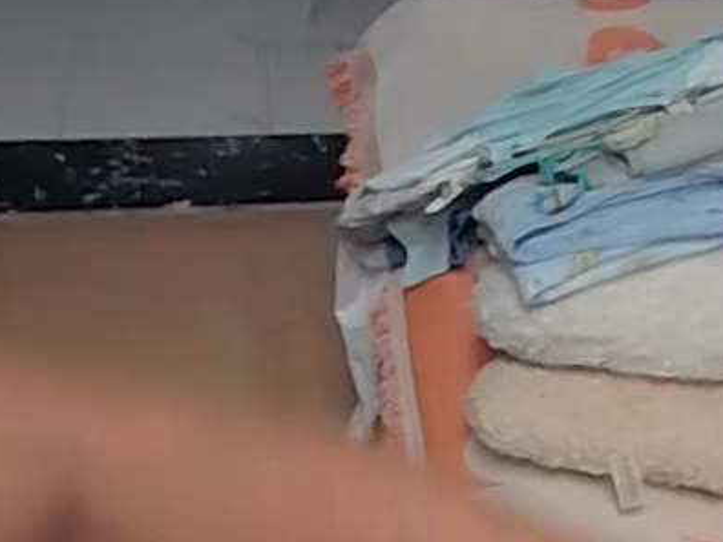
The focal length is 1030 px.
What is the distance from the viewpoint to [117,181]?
6.605ft

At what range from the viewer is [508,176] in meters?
0.910

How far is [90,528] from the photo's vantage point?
0.338 meters

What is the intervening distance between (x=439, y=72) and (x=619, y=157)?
0.310 meters

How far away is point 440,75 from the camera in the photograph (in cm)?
105.8

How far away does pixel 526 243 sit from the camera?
2.517 ft

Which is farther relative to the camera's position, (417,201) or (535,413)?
(417,201)

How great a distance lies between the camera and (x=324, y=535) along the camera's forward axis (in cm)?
34.8

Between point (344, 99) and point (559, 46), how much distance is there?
23.3cm

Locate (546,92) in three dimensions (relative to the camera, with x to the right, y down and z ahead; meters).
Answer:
(0.171, -0.163, 0.946)

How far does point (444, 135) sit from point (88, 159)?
124.8cm

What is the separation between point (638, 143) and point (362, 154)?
1.373ft

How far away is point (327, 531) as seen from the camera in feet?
1.143

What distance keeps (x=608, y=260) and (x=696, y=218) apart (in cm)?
7.1

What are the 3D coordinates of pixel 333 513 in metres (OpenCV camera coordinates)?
(-0.009, 0.083, 0.349)

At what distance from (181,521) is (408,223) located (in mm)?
705

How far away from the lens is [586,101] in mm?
916

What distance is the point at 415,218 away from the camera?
102.4 centimetres

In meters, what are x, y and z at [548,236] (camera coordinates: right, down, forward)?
(0.141, -0.026, 0.767)
